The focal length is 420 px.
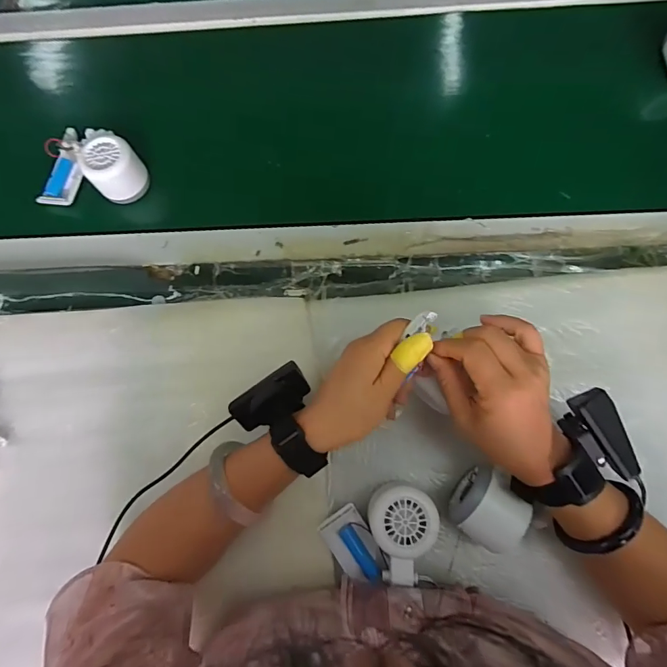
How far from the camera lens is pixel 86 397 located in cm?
44.2

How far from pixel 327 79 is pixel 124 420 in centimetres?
65.4

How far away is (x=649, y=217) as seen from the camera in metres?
0.453

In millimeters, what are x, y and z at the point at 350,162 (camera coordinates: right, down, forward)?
(32, -326, 801)

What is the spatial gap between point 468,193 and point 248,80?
1.434 feet

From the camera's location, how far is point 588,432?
0.342 metres

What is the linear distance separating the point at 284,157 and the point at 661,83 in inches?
23.20

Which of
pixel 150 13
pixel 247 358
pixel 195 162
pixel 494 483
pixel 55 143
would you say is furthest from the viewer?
pixel 195 162

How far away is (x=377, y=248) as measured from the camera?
1.543 feet

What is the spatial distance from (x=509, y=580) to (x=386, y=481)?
13.9 centimetres

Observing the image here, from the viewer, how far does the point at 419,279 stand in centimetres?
45.9

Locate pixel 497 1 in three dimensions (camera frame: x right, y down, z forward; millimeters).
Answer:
(230, -466, 591)

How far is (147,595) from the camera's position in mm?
307

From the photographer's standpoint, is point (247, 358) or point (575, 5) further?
point (575, 5)

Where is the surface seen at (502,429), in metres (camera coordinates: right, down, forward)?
(0.124, 0.070, 0.310)

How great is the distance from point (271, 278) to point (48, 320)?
0.791 ft

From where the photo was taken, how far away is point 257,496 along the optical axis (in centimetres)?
33.2

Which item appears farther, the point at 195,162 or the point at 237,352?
the point at 195,162

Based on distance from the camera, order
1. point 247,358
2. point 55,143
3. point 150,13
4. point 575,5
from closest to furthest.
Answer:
point 247,358 → point 55,143 → point 575,5 → point 150,13

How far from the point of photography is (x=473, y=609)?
12.48 inches

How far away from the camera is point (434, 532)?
13.82 inches

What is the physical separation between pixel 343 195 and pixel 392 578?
0.676 meters

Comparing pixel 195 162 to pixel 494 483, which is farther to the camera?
pixel 195 162
